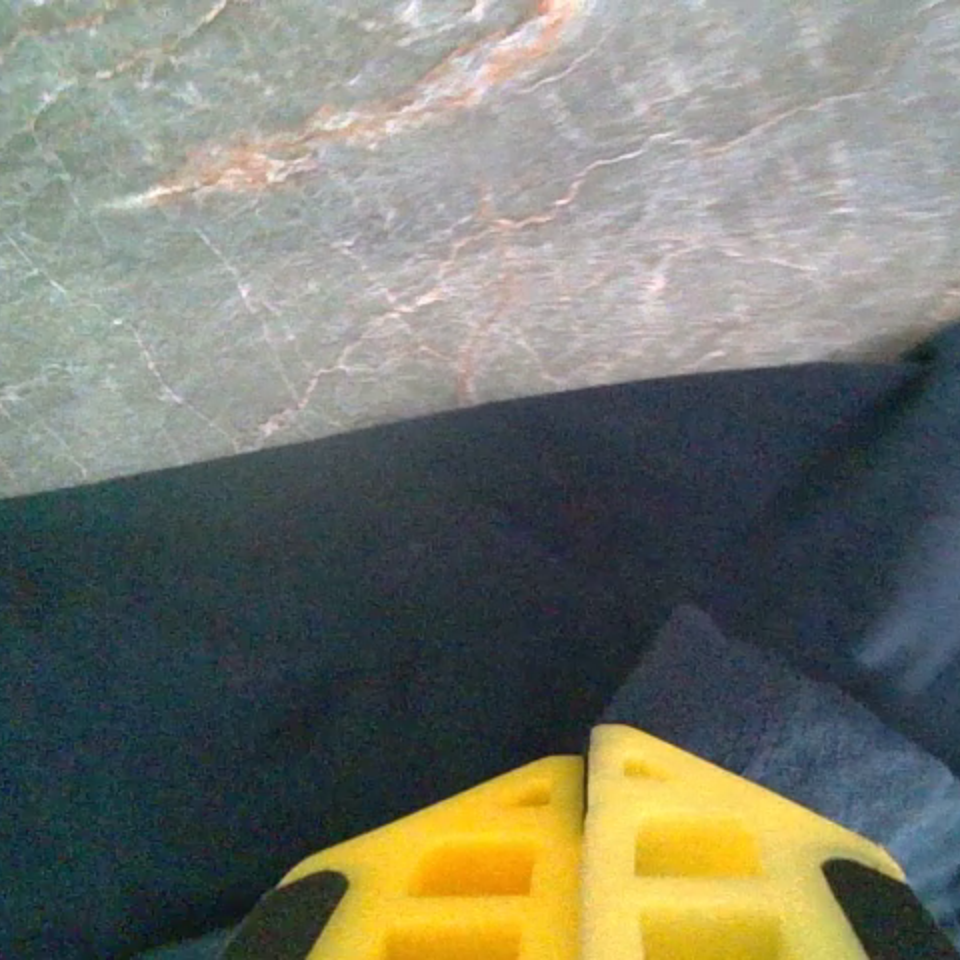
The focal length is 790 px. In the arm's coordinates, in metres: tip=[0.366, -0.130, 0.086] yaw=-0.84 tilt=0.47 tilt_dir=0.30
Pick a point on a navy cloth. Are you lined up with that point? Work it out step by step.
Navy cloth: pixel (223, 665)
Going straight down, the gripper lands at: (525, 655)
Offset right in the image ≈ -0.055 m
Offset up in the image ≈ 0.001 m
Image right, in the arm's axes = (cos(yaw), sin(yaw)) = (cos(-0.84), sin(-0.84)) = (0.667, -0.745)
Image up, in the arm's axes = (-sin(yaw), cos(yaw)) = (0.745, 0.667)
Move = offset right × image right + offset up × image up = -0.055 × (0.667, -0.745) + 0.001 × (0.745, 0.667) = (-0.036, 0.042) m
Target = tip + move = (0.366, -0.130) + (-0.036, 0.042) = (0.330, -0.088) m
Length of the move = √((-0.036)² + 0.042²) = 0.055 m
Lined up (within 0.02 m)? 0.055 ≥ 0.02, so no
